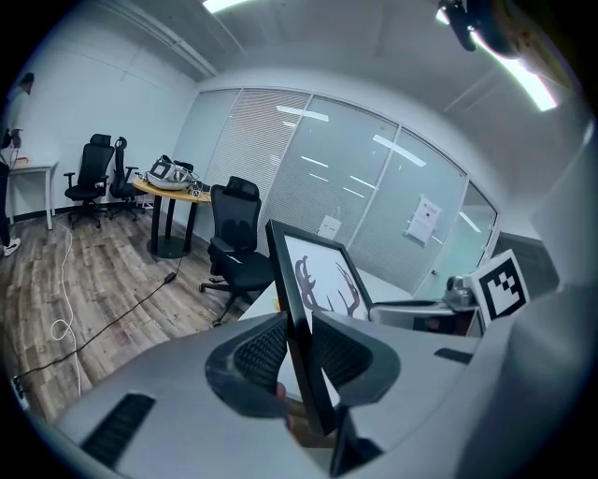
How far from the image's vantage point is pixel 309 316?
11.5 cm

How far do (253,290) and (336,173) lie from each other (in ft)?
4.432

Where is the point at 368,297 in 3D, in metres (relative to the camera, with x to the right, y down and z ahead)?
(0.105, 0.084, 0.191)

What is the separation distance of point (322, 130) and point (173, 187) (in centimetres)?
160.3

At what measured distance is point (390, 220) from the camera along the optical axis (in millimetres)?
1336

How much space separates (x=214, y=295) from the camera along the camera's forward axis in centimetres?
114.9

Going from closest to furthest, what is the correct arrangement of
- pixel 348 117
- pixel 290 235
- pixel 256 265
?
1. pixel 290 235
2. pixel 256 265
3. pixel 348 117

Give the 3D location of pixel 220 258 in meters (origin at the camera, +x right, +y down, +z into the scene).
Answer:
(-0.512, 0.115, 0.850)

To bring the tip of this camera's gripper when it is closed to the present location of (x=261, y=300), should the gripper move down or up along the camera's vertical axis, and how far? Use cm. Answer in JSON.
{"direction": "down", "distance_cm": 11.9}

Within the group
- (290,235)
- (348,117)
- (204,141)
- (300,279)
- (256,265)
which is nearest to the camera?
(300,279)

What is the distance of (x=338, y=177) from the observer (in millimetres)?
1378

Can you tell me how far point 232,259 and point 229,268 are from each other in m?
0.135

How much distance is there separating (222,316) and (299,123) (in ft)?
6.817

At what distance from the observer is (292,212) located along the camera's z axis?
5.089ft

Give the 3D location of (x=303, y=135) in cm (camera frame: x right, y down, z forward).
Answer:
(5.3, -119.6, 137.3)

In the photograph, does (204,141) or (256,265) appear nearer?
(256,265)

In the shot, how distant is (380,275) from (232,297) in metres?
1.523

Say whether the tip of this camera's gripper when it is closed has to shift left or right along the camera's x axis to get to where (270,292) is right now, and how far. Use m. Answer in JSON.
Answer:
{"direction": "left", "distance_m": 0.097}

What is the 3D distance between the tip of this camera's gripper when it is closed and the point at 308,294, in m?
0.023

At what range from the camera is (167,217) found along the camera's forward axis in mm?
1423

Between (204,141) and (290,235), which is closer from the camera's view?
(290,235)

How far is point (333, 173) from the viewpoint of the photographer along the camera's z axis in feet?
4.536

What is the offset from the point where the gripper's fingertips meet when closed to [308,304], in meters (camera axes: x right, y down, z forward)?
(0.002, 0.005, 0.014)

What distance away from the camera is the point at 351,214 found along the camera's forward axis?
1.416 metres

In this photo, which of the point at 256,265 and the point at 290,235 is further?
the point at 256,265

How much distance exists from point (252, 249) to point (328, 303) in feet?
4.293

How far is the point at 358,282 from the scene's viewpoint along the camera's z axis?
0.663 ft
